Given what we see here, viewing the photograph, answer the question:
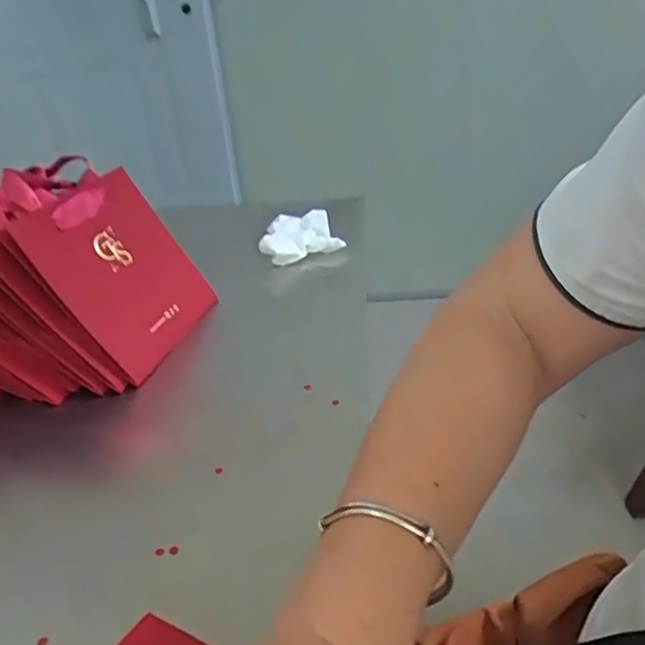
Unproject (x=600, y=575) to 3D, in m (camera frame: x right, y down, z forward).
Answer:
(0.197, 0.180, 0.448)

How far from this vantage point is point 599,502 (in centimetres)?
132.7

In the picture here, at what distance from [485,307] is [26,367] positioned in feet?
1.057

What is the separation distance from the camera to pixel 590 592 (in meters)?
0.437

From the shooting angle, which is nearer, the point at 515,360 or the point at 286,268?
the point at 515,360

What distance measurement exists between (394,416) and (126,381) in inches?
9.05

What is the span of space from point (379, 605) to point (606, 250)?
17.5 cm

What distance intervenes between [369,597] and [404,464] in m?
0.081

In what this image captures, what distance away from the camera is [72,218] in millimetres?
465

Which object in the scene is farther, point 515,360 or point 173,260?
point 173,260

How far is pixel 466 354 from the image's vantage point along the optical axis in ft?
1.014

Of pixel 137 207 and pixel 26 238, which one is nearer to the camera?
pixel 26 238

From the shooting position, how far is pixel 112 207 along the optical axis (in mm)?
503

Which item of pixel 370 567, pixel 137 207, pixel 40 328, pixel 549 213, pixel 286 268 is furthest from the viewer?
pixel 286 268

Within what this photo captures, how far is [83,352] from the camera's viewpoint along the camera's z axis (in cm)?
44.4

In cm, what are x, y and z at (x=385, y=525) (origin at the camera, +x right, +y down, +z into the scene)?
(2.5, 8.2, 25.4)

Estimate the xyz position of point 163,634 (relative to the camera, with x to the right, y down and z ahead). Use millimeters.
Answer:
(-69, 135, 274)

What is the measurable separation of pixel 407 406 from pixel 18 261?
287 millimetres

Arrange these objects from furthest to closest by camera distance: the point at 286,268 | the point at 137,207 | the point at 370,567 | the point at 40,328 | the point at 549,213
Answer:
the point at 286,268 → the point at 137,207 → the point at 40,328 → the point at 549,213 → the point at 370,567

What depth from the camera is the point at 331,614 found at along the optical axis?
22.9 cm

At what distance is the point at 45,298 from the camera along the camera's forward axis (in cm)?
43.6

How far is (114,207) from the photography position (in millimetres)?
506

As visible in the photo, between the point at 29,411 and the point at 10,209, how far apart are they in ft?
0.482
